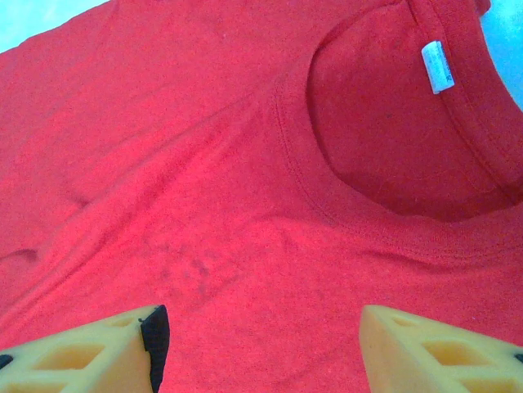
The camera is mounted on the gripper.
Which side of the image would the white label move toward on its way to the red cloth at [167, 178], the left or the right?

left

what sideways direction should the neckline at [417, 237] move in to be centred in the image horizontally?

left

Say whether the white label appears up or down from the neckline in the image.

up

